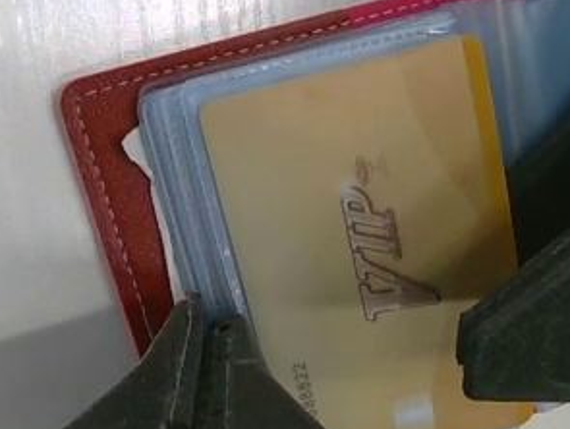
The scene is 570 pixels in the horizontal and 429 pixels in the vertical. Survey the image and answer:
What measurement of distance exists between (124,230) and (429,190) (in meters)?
0.060

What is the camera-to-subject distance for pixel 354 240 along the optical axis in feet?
0.492

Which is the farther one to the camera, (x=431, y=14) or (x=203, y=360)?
(x=431, y=14)

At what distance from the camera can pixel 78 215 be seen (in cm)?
14.1

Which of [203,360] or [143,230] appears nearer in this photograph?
[203,360]

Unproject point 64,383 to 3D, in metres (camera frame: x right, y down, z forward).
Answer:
(-0.043, 0.033, 0.144)

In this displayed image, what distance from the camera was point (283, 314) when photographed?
15.0 cm

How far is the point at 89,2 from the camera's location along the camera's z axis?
0.138m

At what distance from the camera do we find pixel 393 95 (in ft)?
0.485

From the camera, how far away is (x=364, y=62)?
14.7 centimetres

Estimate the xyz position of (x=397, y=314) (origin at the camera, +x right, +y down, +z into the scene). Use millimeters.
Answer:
(22, 20, 153)

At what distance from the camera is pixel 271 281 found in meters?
0.149

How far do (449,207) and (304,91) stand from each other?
1.44 inches

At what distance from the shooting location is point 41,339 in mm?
141

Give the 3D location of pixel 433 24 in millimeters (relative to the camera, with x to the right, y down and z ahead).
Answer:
(30, -38, 155)

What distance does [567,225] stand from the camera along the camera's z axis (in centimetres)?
15.2

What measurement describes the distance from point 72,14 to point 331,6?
5.5 cm

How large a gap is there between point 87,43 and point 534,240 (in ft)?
0.310

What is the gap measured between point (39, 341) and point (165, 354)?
0.037 m

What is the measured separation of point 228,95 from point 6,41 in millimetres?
41

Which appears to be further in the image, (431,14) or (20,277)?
(431,14)

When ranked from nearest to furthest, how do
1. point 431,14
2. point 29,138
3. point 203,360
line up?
point 203,360 < point 29,138 < point 431,14

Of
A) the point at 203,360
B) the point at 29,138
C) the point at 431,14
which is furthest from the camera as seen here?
the point at 431,14
